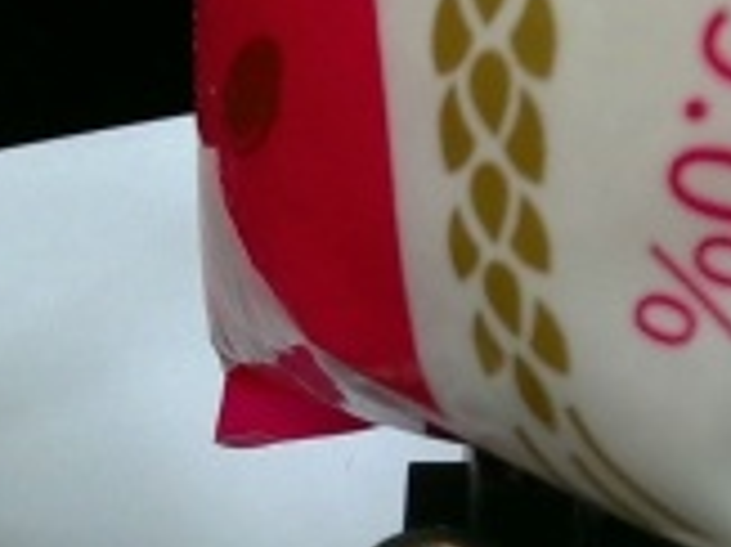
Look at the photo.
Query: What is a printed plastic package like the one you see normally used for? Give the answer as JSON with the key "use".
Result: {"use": "holding and protecting a product"}
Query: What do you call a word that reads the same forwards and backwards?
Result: A palindrome
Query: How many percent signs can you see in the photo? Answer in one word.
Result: One
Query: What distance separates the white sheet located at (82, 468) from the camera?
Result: 252mm
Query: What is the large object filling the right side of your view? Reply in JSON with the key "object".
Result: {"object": "plastic package"}
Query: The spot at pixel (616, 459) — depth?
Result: 60mm
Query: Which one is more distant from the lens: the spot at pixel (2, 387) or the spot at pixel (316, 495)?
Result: the spot at pixel (2, 387)
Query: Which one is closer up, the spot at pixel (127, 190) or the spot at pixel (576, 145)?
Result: the spot at pixel (576, 145)
